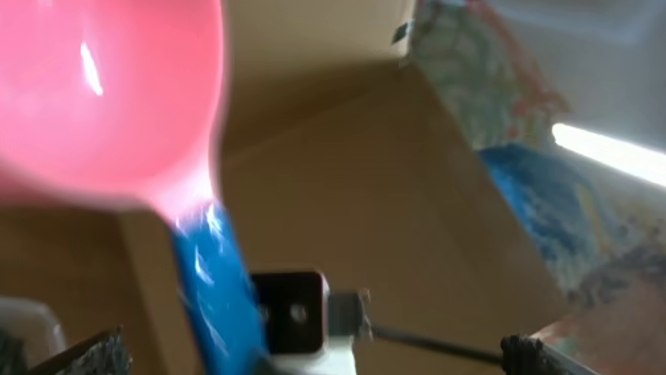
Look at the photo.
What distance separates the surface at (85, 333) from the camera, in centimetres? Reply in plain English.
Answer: Relative to the camera, the surface at (85, 333) sits at a depth of 67.7 centimetres.
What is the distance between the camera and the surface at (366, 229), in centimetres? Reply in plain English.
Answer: Along the camera's viewing axis, the surface at (366, 229) is 75.2 centimetres out.
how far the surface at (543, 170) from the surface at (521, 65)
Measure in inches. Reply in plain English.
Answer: Measured in 3D, the distance from the surface at (543, 170) to the surface at (521, 65) is 15.7 inches.
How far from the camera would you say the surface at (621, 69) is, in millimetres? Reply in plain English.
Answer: The z-distance from the camera to the surface at (621, 69) is 1336 millimetres.
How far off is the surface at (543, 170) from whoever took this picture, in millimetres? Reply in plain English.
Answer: In this image, the depth of the surface at (543, 170) is roughly 1555 millimetres.
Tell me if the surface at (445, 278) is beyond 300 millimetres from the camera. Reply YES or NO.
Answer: YES
